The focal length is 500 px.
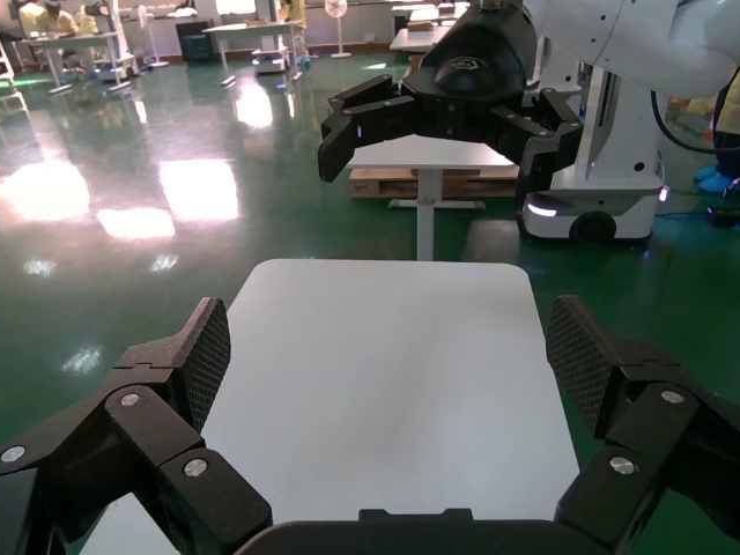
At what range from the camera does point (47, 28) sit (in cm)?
524.4

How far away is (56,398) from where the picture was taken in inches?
65.32

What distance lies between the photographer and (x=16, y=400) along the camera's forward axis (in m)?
1.647

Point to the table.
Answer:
(387, 348)

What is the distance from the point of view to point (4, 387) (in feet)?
5.544
